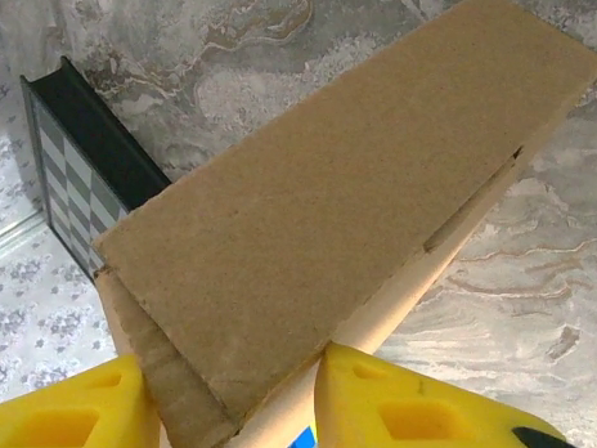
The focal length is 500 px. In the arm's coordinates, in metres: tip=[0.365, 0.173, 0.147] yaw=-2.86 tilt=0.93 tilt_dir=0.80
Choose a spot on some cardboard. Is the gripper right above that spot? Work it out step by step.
Cardboard: pixel (306, 237)
Spot straight below the gripper: (561, 86)
Offset right in the image ≈ -0.005 m
Offset up in the image ≈ 0.017 m (measured parallel to the ground, though from here the point appears below the landing spot)
Image right, in the arm's axes = (cos(yaw), sin(yaw)) = (cos(-2.86), sin(-2.86)) = (-0.961, -0.278)
Image up, in the arm's axes = (-sin(yaw), cos(yaw)) = (0.278, -0.961)
Move = offset right * image right + offset up * image up = -0.005 * (-0.961, -0.278) + 0.017 * (0.278, -0.961) = (0.010, -0.015) m
Target = tip + move = (0.365, 0.173) + (0.010, -0.015) = (0.375, 0.158) m
Distance to move = sqrt(0.010^2 + (-0.015)^2) = 0.018 m
Lined up (within 0.02 m)? 0.018 < 0.02, so yes
